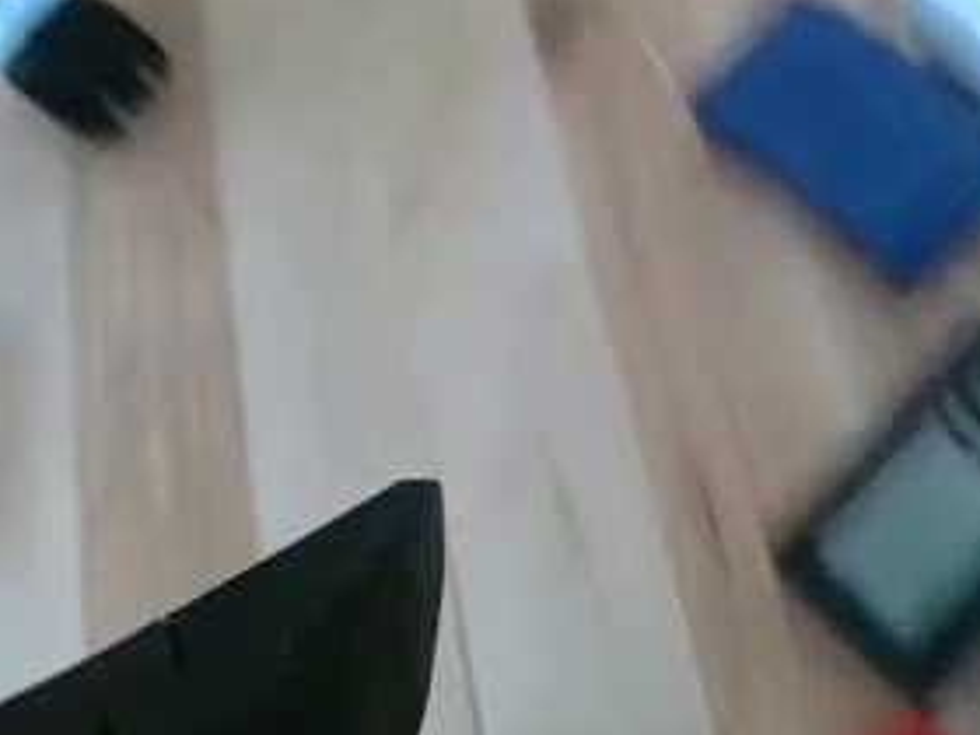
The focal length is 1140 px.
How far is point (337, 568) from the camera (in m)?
0.085
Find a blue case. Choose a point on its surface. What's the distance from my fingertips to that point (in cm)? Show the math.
Where the fingertips would meet: at (753, 536), depth ≈ 10.9 cm
Blue case: at (855, 127), depth ≈ 22.1 cm
Forward = object depth − fingertip depth = 22.1 − 10.9 = 11.2 cm
Right of the fingertips ≈ 3.1 cm
Down from the fingertips ≈ -6.0 cm
Total distance = √(forward² + right² + down²) = √(11.2² + 3.1² + (-6.0)²) = 13.1 cm
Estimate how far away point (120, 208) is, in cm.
29.4
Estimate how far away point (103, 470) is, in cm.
26.6
